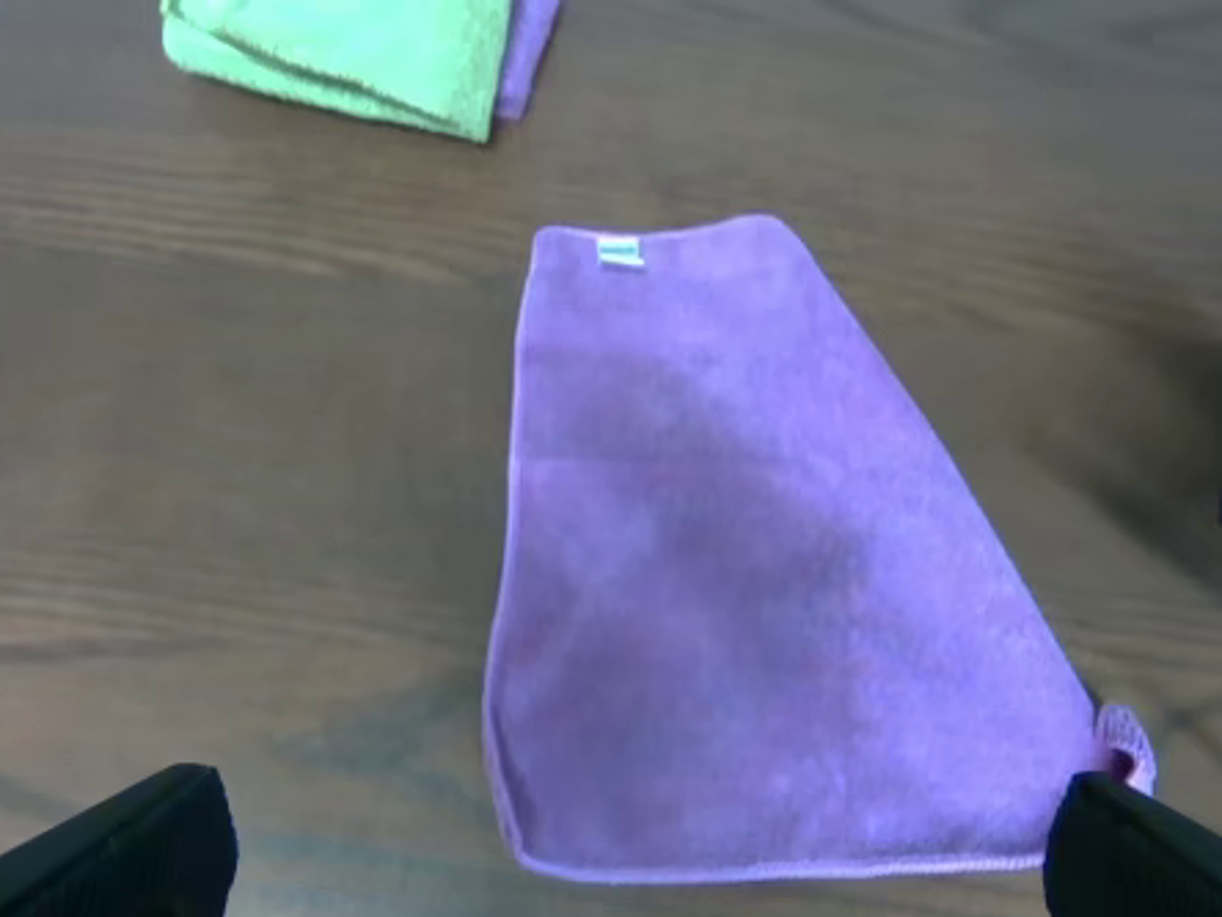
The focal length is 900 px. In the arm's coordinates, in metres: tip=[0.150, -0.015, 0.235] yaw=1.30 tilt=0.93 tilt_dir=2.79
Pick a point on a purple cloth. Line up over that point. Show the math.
Purple cloth: at (785, 703)
Spot straight below the gripper: (545, 906)
Offset right in the image: about 0.090 m
Offset up in the image: about 0.074 m
Image right, in the arm's axes = (cos(yaw), sin(yaw)) = (cos(1.30), sin(1.30)) = (0.267, 0.964)
Image up, in the arm's axes = (-sin(yaw), cos(yaw)) = (-0.964, 0.267)
Move = offset right * image right + offset up * image up = 0.090 * (0.267, 0.964) + 0.074 * (-0.964, 0.267) = (-0.047, 0.107) m
Goal = tip + move = (0.150, -0.015) + (-0.047, 0.107) = (0.103, 0.092) m
Distance to move = sqrt((-0.047)^2 + 0.107^2) = 0.117 m
Lined up to begin with (within 0.02 m)? 0.117 >= 0.02, so no
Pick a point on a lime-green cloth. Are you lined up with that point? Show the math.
Lime-green cloth: at (383, 59)
Spot straight below the gripper: (545, 906)
Offset right in the image: about -0.099 m
Offset up in the image: about 0.362 m
Image right, in the arm's axes = (cos(yaw), sin(yaw)) = (cos(1.30), sin(1.30)) = (0.267, 0.964)
Image up, in the arm's axes = (-sin(yaw), cos(yaw)) = (-0.964, 0.267)
Move = offset right * image right + offset up * image up = -0.099 * (0.267, 0.964) + 0.362 * (-0.964, 0.267) = (-0.375, 0.001) m
Goal = tip + move = (0.150, -0.015) + (-0.375, 0.001) = (-0.225, -0.014) m
Distance to move = sqrt((-0.375)^2 + 0.001^2) = 0.375 m
Lined up (within 0.02 m)? 0.375 >= 0.02, so no
